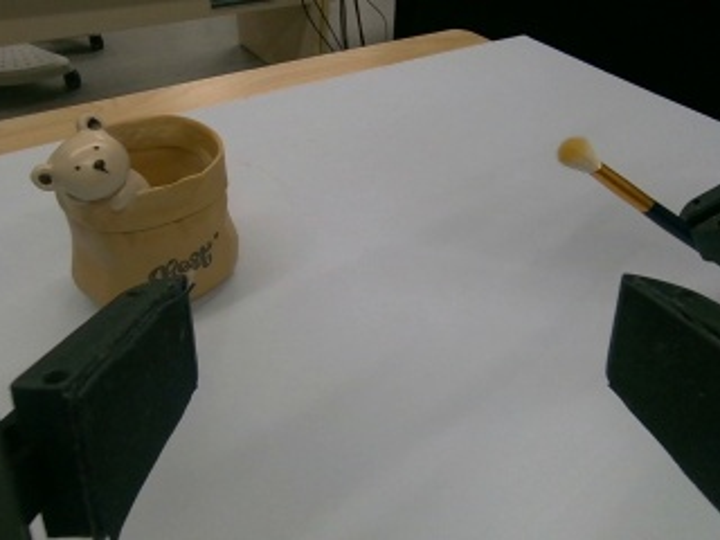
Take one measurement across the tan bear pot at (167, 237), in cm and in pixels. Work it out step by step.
Real span ≈ 7.1 cm
Edge pixels: (68, 224), (226, 199)
Apparent span = √((226 - 68)² + (224 - 199)²) = 160 px
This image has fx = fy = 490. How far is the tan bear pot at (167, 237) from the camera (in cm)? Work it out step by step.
Distance = focal length · real span / apparent span = 490 · 7.1 / 160 = 21.7 cm
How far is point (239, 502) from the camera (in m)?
0.19
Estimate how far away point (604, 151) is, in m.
0.42
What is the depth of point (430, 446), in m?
0.21
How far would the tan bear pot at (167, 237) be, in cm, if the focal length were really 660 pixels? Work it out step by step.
Distance = focal length · real span / apparent span = 660 · 7.1 / 160 = 29.3 cm
